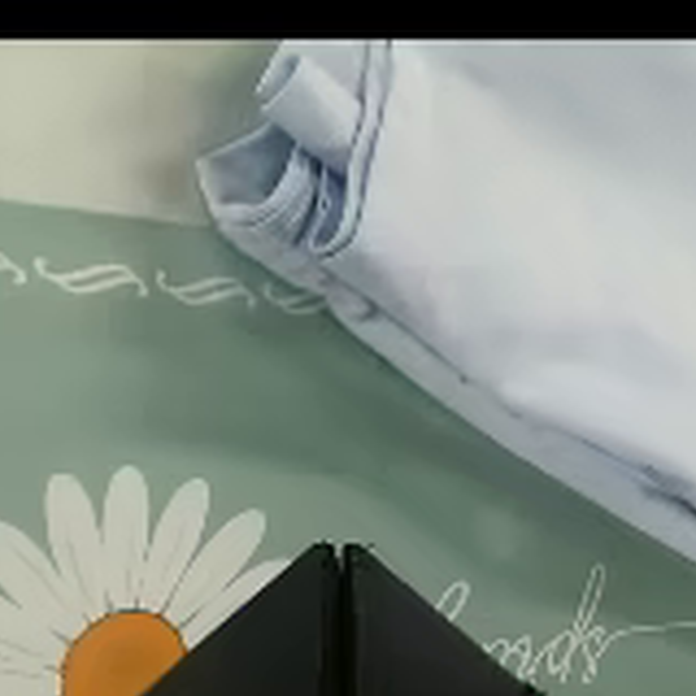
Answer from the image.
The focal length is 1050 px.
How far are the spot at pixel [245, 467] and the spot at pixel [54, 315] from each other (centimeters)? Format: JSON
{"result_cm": 7.3}
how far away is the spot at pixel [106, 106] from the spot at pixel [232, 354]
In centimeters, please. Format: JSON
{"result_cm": 8.0}
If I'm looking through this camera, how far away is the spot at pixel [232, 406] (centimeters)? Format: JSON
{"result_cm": 31.8}
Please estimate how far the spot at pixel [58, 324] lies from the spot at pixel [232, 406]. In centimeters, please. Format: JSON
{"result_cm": 5.7}
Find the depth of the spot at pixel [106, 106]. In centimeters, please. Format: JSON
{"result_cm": 30.4}
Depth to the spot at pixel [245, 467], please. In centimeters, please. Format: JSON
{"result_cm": 31.9}
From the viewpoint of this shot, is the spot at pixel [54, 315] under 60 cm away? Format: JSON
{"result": true}
